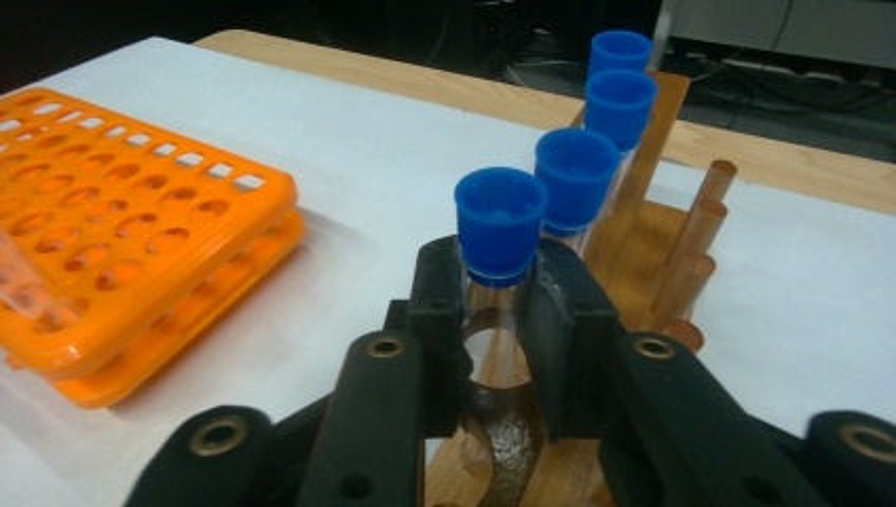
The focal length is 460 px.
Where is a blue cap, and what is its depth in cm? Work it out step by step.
Position in the image: (499, 193)
Opposite edges: (500, 167), (500, 286)
Span in the image = 286 - 167 = 119 px
Actual span: about 2.1 cm
Depth = focal length * actual span / span in the image = 460 * 2.1 / 119 = 8.1 cm
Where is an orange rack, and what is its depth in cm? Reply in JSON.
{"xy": [151, 222], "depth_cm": 20.9}
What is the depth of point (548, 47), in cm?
196.7
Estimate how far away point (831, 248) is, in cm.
24.0
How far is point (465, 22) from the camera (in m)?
1.447
